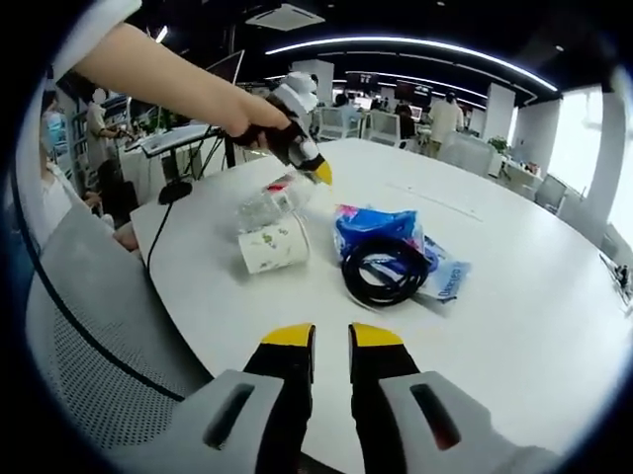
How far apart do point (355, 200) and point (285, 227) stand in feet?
0.808

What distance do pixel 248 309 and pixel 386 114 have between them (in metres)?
2.804

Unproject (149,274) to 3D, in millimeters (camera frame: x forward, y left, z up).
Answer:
(234, 279, -67)

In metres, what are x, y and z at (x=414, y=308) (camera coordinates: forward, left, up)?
(0.234, -0.110, -0.097)

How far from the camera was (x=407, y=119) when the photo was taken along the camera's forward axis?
241.1 centimetres

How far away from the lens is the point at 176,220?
356 millimetres

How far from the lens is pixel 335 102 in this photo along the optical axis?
2783 millimetres

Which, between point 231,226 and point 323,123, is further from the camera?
point 323,123

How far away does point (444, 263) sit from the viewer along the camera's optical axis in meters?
0.284

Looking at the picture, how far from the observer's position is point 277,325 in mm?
207

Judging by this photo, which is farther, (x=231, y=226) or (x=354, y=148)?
(x=354, y=148)

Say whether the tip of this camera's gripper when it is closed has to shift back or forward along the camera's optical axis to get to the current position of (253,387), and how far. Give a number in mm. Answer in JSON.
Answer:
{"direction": "back", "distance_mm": 80}

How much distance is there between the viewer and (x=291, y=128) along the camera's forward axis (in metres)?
0.271

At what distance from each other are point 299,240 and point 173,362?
0.710 ft

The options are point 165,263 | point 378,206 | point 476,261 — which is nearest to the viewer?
point 165,263

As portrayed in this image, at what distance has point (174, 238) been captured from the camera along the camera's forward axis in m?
0.309

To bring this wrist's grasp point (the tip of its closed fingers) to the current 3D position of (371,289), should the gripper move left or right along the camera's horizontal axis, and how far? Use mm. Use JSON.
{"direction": "right", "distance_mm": 43}

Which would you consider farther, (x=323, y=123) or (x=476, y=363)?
(x=323, y=123)

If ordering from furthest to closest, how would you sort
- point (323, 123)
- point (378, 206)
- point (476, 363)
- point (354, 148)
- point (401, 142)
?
point (323, 123) → point (401, 142) → point (354, 148) → point (378, 206) → point (476, 363)

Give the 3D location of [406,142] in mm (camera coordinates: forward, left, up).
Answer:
(2502, -1064, 1208)

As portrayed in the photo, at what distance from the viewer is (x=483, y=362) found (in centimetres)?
15.7

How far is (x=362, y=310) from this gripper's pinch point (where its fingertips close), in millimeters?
115

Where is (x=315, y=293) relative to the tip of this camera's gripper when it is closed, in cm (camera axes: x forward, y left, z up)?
(12.1, 2.6, -2.1)

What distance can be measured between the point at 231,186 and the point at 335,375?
1.622ft

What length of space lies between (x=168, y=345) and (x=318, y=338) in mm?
179

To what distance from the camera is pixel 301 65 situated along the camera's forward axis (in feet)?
13.670

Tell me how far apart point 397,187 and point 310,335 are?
0.540 metres
